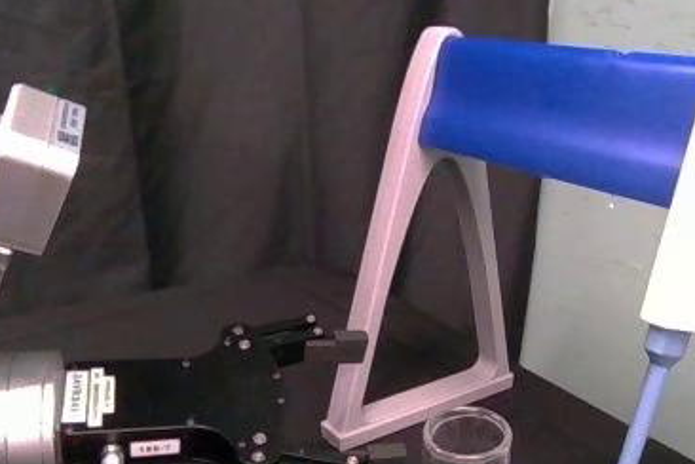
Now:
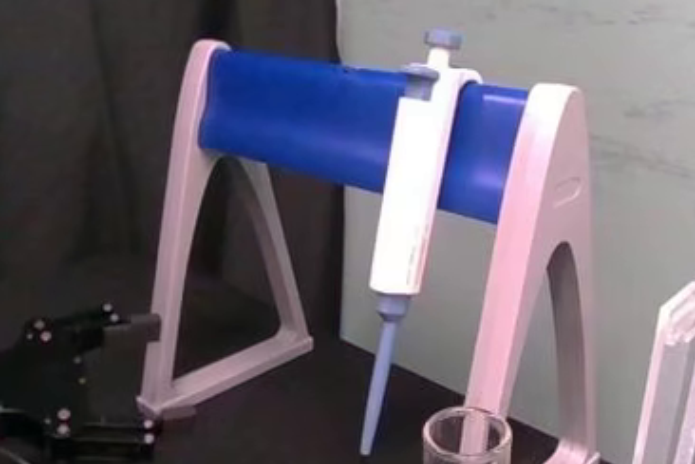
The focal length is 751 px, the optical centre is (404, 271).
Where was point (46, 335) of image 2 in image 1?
[244, 344]
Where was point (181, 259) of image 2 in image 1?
[386, 272]
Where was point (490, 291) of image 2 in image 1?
out of view
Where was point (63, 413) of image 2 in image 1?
[259, 437]
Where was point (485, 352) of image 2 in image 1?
out of view
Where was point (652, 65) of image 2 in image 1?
out of view
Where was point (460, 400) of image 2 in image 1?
out of view
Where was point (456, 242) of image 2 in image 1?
hidden
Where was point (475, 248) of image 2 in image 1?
hidden
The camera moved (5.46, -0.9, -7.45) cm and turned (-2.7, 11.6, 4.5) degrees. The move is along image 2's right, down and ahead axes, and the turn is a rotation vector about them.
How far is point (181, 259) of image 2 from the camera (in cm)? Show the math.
Same point in image 1: (386, 272)
Lens distortion: small
With the camera's turn undone = (386, 272) rotated by (2.7, -11.6, -4.5) degrees = (230, 244)
Disparity in x = 230 - 181 = 49 px
Pixels from centre = 230 - 404 = -174 px
Depth = (focal length · move right - pixels from centre · move ahead) / disparity = (751 · 5.46 - (-174) · (-7.45)) / 49 = (4100.46 - 1296.3) / 49 = 2804.16 / 49 = 57.2 cm
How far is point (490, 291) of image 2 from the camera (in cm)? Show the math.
Same point in image 1: out of view, so can't triangulate
Depth ≈ 38.3 cm
